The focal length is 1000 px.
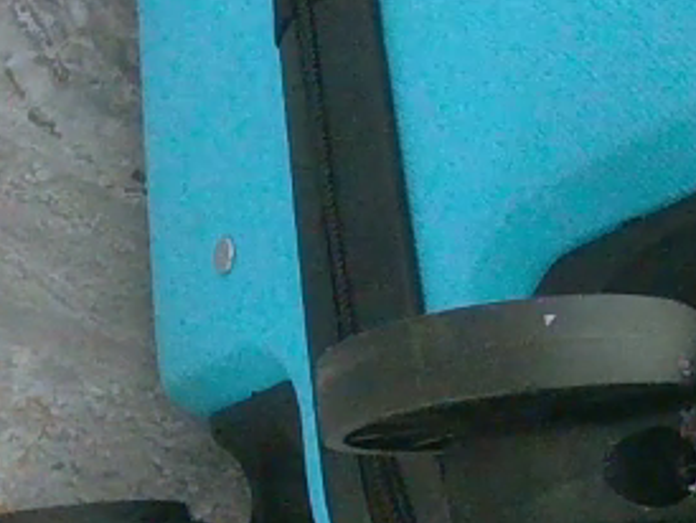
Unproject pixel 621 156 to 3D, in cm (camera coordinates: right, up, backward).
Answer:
(4.6, 1.8, -16.7)

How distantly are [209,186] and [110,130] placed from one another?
0.247ft

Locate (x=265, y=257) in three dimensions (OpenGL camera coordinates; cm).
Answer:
(-2.0, 0.1, -24.8)

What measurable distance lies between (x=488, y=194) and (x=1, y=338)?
165mm

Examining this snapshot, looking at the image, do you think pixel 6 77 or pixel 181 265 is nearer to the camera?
pixel 181 265

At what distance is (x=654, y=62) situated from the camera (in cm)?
16.5

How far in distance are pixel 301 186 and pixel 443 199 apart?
0.122ft

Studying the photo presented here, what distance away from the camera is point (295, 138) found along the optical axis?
222mm

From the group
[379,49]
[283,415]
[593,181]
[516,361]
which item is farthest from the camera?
[283,415]

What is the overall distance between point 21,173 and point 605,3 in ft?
0.657

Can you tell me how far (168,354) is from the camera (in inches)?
11.44

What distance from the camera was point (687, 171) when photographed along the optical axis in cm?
16.0

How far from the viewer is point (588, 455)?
0.430 feet

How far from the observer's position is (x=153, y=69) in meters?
0.307

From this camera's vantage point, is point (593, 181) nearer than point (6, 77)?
Yes

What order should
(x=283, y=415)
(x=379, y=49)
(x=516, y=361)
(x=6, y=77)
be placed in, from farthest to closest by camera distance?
(x=6, y=77) > (x=283, y=415) > (x=379, y=49) > (x=516, y=361)

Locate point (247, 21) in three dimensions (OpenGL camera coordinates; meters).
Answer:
(-0.025, 0.061, -0.263)

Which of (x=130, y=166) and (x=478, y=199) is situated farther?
(x=130, y=166)

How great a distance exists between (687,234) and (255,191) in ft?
0.399

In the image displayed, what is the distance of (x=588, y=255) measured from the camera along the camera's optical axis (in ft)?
0.577

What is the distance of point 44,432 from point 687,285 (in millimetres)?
194

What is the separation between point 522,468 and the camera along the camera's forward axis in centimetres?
13.3

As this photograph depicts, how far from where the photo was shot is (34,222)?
308 mm
